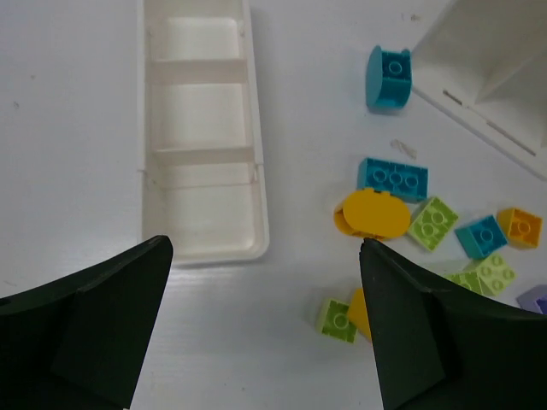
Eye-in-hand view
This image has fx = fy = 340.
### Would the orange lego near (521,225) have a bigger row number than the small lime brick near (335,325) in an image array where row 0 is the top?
no

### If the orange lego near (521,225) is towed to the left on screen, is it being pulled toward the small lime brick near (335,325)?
yes

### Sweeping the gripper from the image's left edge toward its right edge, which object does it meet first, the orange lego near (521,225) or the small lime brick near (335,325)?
the small lime brick

